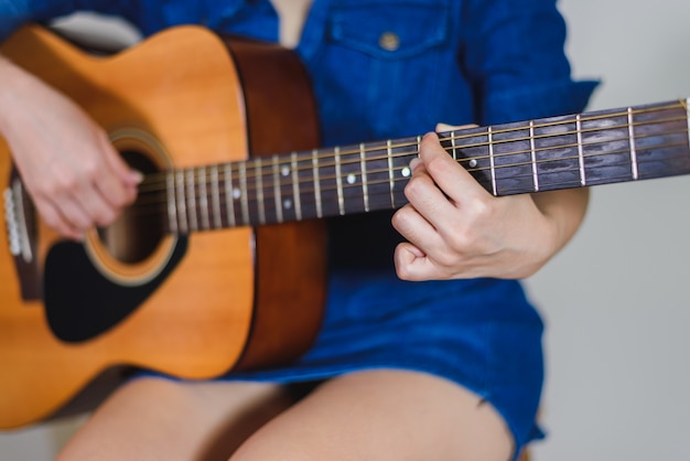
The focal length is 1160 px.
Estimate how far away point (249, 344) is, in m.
0.94
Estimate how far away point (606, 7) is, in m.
1.20
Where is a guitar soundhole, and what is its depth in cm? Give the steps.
Location: (137, 218)
Edges: (127, 263), (150, 160)
Size in the image = √((150 - 127)² + (263 - 160)²) = 106 px
Actual size ≈ 9.5 cm
Depth = focal length · actual size / size in the image = 1160 · 9.5 / 106 = 104.0 cm
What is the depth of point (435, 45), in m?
0.98
